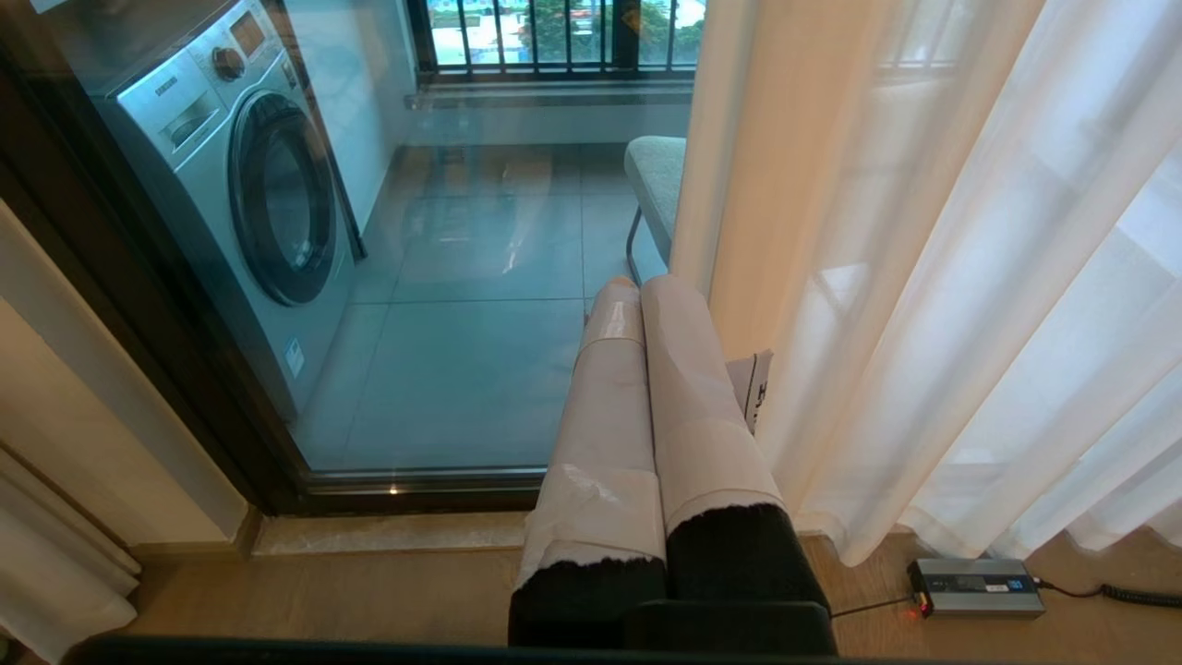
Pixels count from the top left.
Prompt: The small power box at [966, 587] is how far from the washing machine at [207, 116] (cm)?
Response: approximately 150.3 centimeters

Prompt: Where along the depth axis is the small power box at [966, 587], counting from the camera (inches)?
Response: approximately 46.6 inches

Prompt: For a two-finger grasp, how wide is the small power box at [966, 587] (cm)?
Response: approximately 10.8 centimeters

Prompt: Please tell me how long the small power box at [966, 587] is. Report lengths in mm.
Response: approximately 234 millimeters

